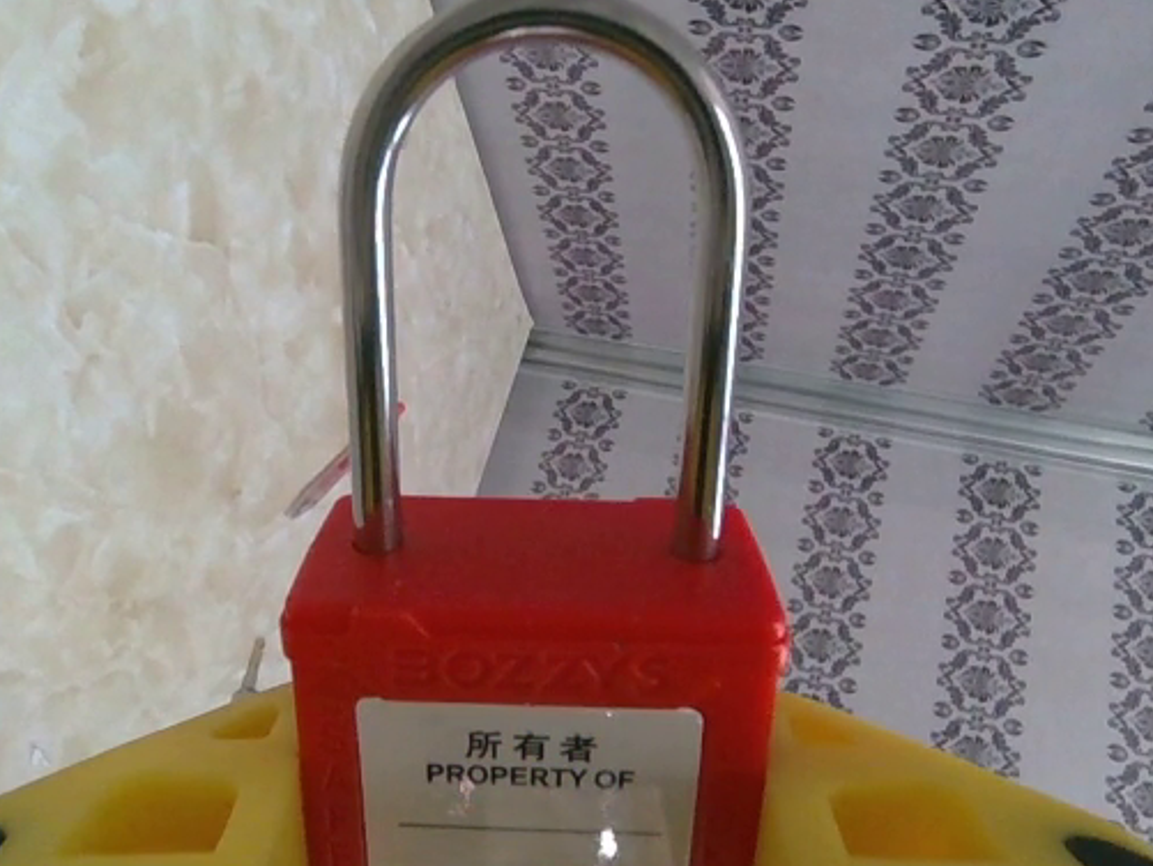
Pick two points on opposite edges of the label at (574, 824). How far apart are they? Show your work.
True size ≈ 2.8 cm
Opposite edges: (367, 824), (691, 824)
Size in pixels = 691 − 367 = 324 px
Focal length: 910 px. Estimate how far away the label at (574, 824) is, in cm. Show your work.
Depth = focal length × true size / size in pixels = 910 × 2.8 / 324 = 7.9 cm
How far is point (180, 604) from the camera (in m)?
0.454
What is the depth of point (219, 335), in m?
0.442
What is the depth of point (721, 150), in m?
0.073
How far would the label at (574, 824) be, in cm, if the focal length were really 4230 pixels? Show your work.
Depth = focal length × true size / size in pixels = 4230 × 2.8 / 324 = 36.6 cm
